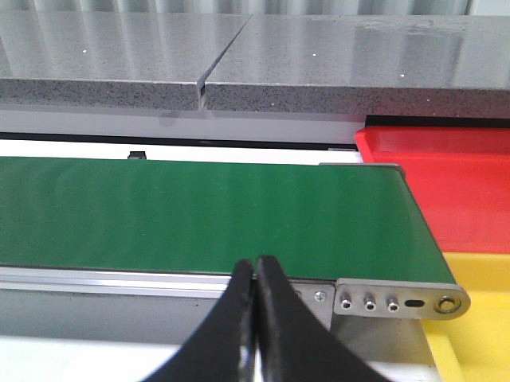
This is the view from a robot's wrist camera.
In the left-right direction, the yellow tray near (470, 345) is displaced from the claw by 15 cm right.
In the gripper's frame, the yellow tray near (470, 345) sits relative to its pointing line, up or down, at 14 cm down.
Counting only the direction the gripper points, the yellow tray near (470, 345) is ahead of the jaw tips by 13 cm.
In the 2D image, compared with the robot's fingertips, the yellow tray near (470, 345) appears lower.
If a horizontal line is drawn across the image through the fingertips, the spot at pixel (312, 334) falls below it.
